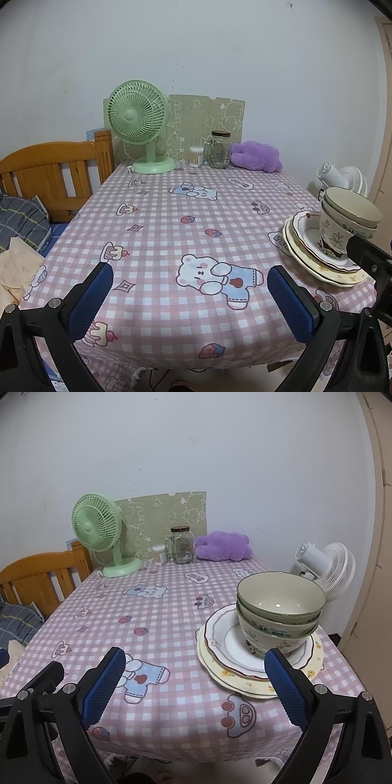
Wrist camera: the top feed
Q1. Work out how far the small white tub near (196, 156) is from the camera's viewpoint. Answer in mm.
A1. Somewhere near 684mm.

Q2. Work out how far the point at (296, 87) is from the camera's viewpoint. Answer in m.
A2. 0.656m from the camera.

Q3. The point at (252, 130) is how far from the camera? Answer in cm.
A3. Roughly 75.3cm.

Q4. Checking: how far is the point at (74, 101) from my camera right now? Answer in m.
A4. That's 0.612m.

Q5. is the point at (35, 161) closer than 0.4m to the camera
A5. No.

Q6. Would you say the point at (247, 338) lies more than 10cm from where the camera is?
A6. Yes.

